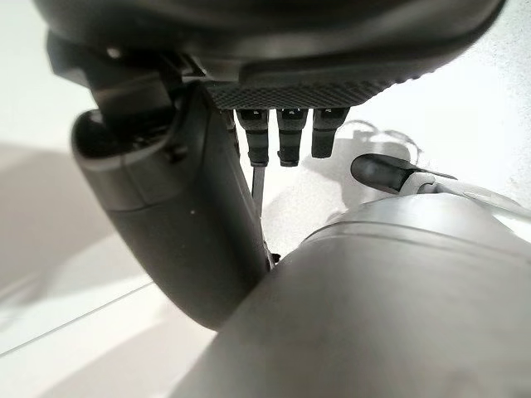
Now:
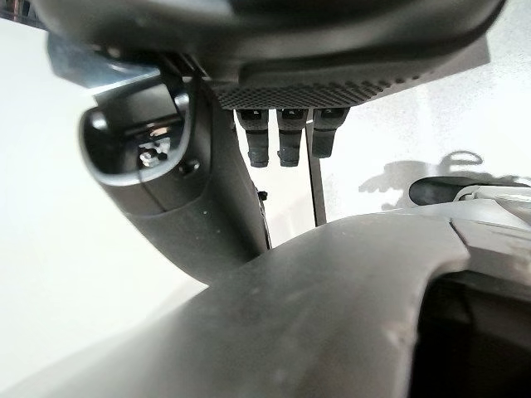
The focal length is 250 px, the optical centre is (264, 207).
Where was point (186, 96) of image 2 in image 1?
moved
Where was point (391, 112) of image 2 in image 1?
hidden
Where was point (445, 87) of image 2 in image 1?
hidden
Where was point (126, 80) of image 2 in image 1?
moved
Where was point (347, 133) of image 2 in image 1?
hidden
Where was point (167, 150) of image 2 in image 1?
moved
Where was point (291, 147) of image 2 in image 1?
on the gripper
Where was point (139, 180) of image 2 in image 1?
moved
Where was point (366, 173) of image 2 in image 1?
hidden
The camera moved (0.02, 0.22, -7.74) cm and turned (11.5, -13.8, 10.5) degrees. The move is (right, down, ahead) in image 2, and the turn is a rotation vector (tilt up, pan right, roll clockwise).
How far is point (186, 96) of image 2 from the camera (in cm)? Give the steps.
In image 1: it moved, so can't triangulate
Depth by eye: about 5.4 cm
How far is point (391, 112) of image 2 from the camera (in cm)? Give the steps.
In image 1: hidden, so can't triangulate
Depth by eye: about 60.5 cm
